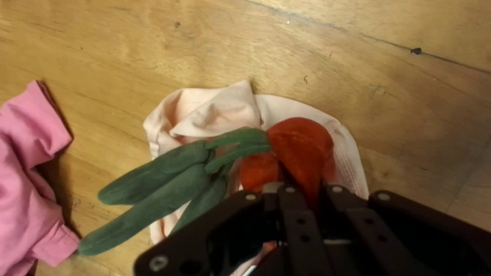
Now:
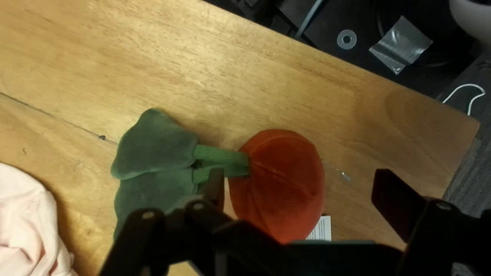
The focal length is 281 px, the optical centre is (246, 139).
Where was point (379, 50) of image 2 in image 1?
out of view
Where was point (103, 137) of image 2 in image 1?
[418, 50]
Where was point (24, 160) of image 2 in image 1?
[305, 91]
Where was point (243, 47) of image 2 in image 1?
out of view
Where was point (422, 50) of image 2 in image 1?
out of view
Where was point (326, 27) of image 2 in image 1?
out of view
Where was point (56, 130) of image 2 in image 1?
[349, 48]
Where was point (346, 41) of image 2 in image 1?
out of view
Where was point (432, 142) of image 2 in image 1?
out of view
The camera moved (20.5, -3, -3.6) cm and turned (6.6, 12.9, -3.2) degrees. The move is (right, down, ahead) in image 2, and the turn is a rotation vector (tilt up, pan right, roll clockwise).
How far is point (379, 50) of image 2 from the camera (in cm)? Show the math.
Same point in image 1: out of view, so can't triangulate
Estimated depth ~ 28.0 cm
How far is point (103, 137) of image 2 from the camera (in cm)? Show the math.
Same point in image 1: (418, 50)
Lens distortion: small
With the camera's turn undone = (418, 50) rotated by (-6.6, -12.9, 3.2) degrees = (340, 98)
Parallax in x = 340 - 103 = 237 px
Pixels from centre = 340 - 246 = 94 px
Depth = (focal length * move right - pixels from centre * move ahead) / parallax = (281 * 20.5 - 94 * (-3.6)) / 237 = (5760.5 - (-338.4)) / 237 = 6098.9 / 237 = 25.7 cm
